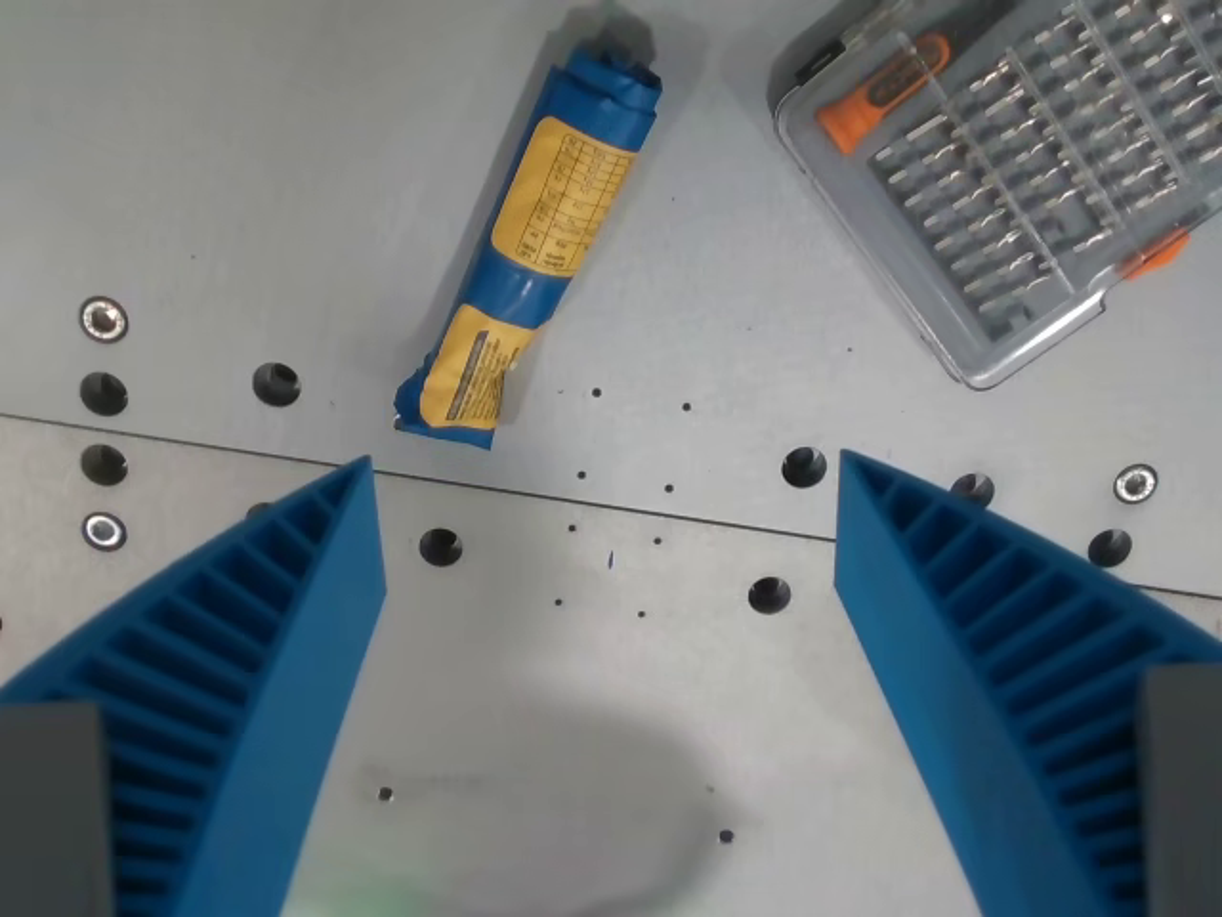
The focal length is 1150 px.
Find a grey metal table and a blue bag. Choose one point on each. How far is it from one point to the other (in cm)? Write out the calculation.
Grey metal table: at (230, 172), depth ≈ 41.4 cm
Blue bag: at (535, 239), depth ≈ 39.2 cm
Difference in the image plane ≈ 11.3 cm
Depth difference = 41.4 − 39.2 = 2.2 cm
Distance = √(difference in the image plane² + depth difference²) = √(11.3² + 2.2²) = 11.5 cm
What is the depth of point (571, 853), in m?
0.558
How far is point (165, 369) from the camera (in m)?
0.446
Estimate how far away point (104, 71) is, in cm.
39.8
